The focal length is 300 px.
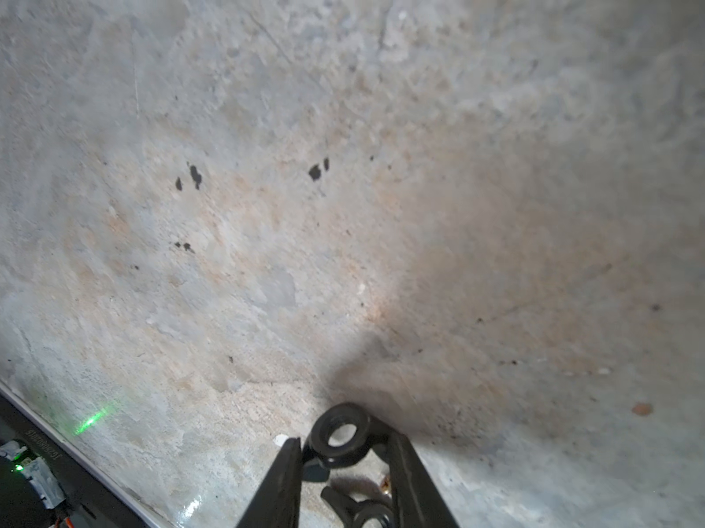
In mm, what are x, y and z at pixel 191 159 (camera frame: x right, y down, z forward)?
(-55, -33, 102)

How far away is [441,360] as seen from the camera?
87 mm

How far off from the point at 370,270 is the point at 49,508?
0.968 feet

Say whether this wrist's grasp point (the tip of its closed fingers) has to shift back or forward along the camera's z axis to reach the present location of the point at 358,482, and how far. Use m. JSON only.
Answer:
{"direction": "forward", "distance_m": 0.020}

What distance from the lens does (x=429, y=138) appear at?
75 millimetres

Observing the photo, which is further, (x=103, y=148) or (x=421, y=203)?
(x=103, y=148)

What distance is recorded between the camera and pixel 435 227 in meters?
0.079

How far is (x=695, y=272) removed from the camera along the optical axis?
2.48 inches

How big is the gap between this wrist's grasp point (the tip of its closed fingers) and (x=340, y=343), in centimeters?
3.2

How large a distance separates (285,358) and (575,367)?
0.090 metres

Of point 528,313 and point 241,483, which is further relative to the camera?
point 241,483

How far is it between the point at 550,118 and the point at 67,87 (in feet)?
0.533

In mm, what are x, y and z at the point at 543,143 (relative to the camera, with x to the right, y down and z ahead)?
(42, -24, 67)

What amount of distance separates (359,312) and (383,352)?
0.014 metres

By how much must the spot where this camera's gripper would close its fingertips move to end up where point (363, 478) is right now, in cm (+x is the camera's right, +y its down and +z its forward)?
(0.8, 2.1, 1.9)

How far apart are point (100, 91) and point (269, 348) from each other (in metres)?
0.107

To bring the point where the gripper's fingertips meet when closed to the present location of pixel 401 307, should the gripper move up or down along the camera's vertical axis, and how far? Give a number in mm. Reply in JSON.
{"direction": "up", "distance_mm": 44}

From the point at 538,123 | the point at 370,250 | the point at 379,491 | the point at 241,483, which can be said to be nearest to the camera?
the point at 538,123

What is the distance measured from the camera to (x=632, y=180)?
0.063 m

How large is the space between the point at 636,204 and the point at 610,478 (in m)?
0.068

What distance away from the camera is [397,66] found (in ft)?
0.243

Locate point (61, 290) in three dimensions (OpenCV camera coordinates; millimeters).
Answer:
(-157, 13, 155)

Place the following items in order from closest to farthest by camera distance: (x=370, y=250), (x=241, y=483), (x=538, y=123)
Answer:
(x=538, y=123) < (x=370, y=250) < (x=241, y=483)

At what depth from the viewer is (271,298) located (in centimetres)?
10.5

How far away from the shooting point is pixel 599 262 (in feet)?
0.224

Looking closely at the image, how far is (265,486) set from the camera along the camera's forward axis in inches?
2.63
